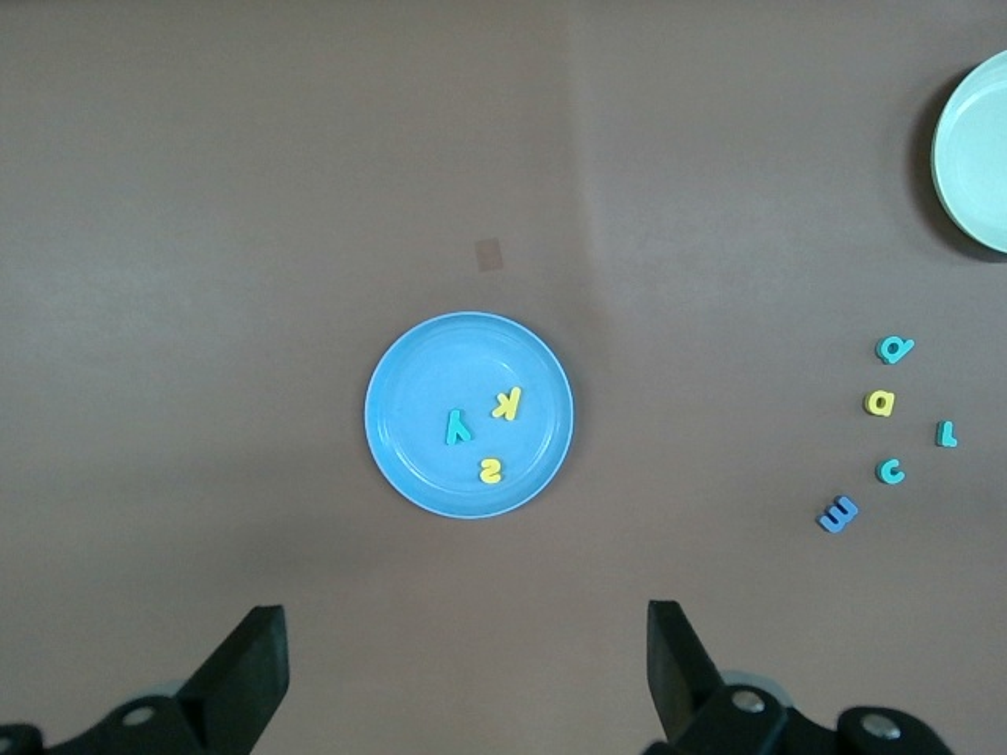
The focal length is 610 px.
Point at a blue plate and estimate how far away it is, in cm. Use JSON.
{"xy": [457, 360], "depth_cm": 59.5}
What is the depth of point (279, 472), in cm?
60.2
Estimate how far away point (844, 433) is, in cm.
61.7
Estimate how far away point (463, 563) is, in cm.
61.5
